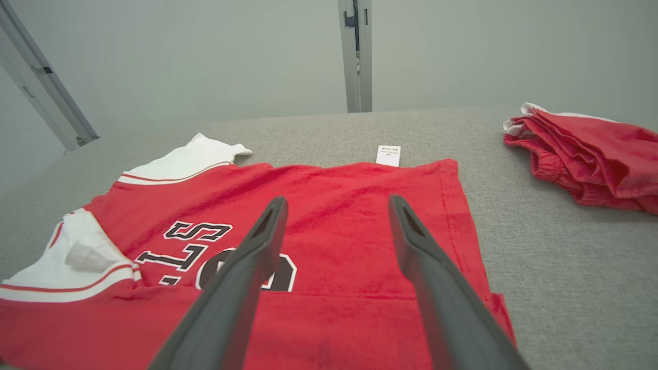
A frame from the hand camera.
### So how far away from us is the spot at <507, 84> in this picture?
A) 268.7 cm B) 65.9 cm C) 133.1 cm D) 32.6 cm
B

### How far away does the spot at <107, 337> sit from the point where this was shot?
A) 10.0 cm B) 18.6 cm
B

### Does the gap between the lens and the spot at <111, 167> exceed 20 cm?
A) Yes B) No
A

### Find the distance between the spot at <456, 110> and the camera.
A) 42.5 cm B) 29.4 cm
A

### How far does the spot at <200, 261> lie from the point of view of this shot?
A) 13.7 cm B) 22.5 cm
B

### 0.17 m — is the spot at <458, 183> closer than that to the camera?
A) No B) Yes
A

